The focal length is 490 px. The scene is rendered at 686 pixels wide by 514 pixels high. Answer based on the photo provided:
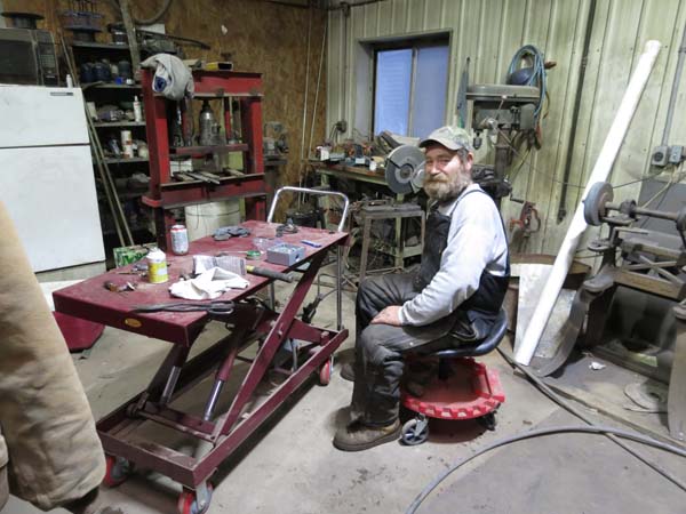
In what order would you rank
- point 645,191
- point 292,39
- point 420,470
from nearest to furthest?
point 420,470, point 645,191, point 292,39

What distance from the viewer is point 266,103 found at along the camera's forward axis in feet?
16.6

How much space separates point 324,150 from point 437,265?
260 centimetres

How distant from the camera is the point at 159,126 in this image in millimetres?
2545

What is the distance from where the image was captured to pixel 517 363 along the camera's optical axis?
2.71m

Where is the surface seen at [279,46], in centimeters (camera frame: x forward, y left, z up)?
(503, 65, 217)

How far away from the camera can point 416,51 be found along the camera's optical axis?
4.61 metres

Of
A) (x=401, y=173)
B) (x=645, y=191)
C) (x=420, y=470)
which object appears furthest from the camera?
(x=401, y=173)

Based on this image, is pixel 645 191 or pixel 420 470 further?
pixel 645 191

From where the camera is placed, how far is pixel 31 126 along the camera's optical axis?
11.0 ft

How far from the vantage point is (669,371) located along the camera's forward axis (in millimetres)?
2543

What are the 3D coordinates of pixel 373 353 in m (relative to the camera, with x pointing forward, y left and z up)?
(1.97, -0.12, -0.39)

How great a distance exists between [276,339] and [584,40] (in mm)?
2838

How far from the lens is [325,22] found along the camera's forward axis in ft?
17.2

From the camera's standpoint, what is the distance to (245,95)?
2.92 m

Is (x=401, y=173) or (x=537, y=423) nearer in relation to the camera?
(x=537, y=423)

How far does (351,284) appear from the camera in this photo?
3754 millimetres

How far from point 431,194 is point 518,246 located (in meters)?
1.96

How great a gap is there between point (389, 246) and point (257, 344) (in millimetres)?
1503

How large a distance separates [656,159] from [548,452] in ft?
6.18

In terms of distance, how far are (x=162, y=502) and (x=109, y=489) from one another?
8.8 inches

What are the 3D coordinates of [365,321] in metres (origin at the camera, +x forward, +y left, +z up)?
(2.43, -0.11, -0.32)

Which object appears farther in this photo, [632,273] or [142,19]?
[142,19]
